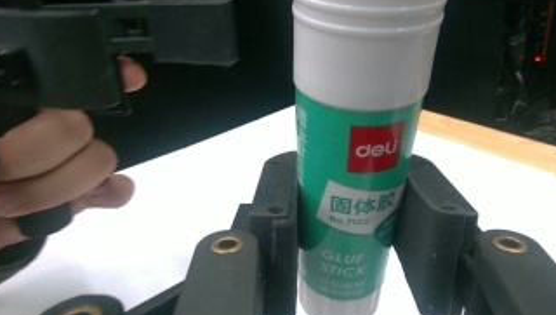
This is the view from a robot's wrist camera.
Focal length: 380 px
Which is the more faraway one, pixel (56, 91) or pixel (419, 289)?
Pixel (56, 91).
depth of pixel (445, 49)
1315 millimeters.
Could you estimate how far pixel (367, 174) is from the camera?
74 millimeters.
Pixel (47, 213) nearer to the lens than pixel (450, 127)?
Yes.
